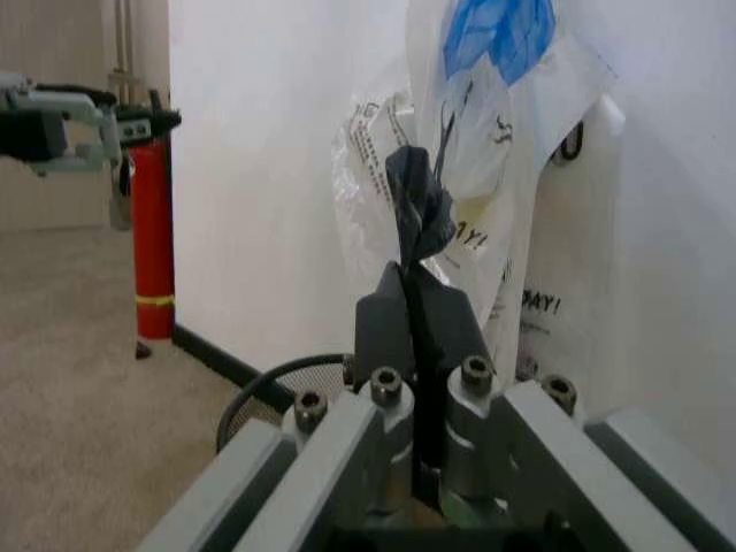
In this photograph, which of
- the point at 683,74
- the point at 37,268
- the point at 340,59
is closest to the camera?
the point at 683,74

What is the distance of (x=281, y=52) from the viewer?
2.311 feet

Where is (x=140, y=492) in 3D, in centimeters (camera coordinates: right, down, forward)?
(-36.5, 26.1, 59.6)

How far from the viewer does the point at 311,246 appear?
0.719 meters

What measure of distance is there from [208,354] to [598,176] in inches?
34.13

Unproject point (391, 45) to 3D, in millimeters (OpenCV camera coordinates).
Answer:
(41, -274, 584)

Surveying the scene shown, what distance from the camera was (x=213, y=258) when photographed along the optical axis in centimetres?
88.4

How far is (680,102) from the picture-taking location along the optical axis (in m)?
0.414

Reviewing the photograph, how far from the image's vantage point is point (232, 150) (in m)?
0.805

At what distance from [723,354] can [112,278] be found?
1.669 meters

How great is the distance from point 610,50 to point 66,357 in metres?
1.177

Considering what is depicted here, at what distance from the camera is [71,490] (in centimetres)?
58.2

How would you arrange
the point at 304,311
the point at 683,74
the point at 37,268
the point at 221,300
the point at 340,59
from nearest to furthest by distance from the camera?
the point at 683,74, the point at 340,59, the point at 304,311, the point at 221,300, the point at 37,268

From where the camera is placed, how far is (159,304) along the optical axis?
39.91 inches

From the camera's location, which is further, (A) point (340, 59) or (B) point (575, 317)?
(A) point (340, 59)

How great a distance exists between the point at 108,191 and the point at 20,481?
1.760 meters

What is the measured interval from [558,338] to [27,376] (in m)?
1.057

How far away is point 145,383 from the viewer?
85.2 cm

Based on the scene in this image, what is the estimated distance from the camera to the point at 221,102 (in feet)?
2.653

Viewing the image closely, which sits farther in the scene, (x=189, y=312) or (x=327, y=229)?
(x=189, y=312)

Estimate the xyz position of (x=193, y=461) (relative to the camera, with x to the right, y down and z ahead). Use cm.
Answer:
(-31.1, 24.9, 66.8)

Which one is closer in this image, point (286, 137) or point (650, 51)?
point (650, 51)

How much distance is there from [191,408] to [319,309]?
338mm
